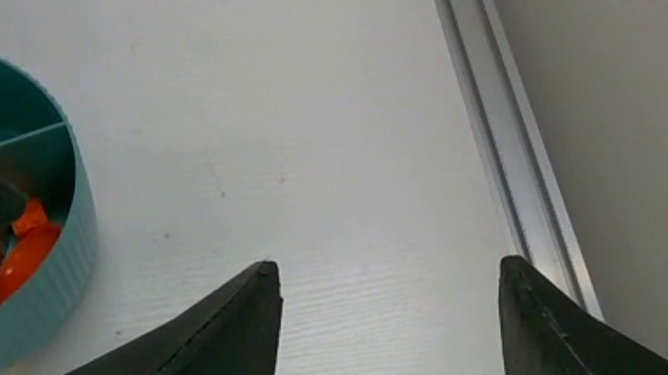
Compute the distance along the gripper's forward axis from the finger tips to the teal bowl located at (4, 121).
17.6 cm.
Determine the left-right offset of the teal bowl from the fingertips.
20.9 cm left.
